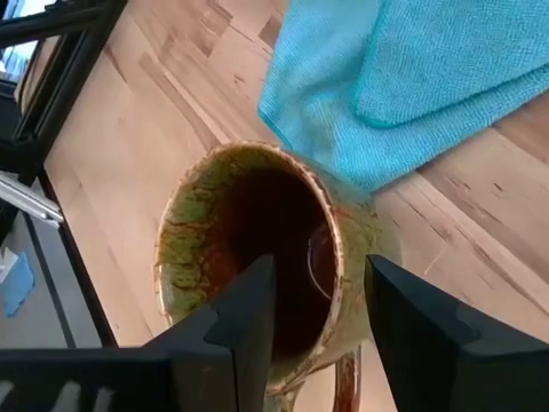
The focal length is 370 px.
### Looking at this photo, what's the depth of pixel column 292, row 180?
19.4 centimetres.

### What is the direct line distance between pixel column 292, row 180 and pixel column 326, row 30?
13.0 centimetres.

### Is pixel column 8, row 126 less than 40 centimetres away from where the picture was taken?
No.

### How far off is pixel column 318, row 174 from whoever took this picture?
14.1 centimetres.

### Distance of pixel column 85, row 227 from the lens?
45.5 centimetres.

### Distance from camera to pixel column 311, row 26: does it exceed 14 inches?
No.

